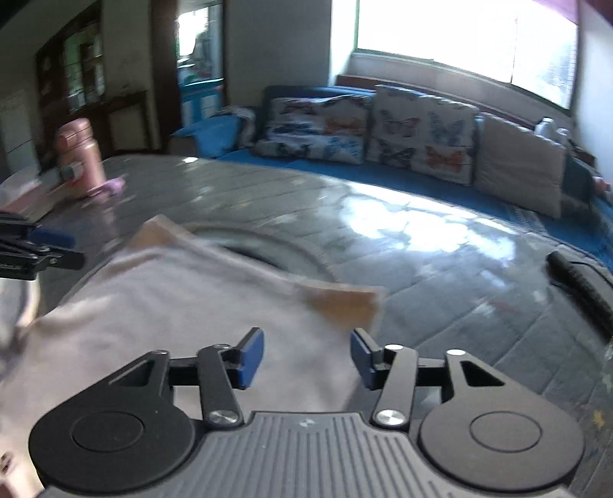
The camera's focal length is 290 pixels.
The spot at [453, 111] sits 49 in from the camera.
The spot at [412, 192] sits 49 in from the camera.
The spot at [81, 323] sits 8 in from the camera.
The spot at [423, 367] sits 3 in from the camera.
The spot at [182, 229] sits 13 in from the camera.
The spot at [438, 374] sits 3 in from the camera.
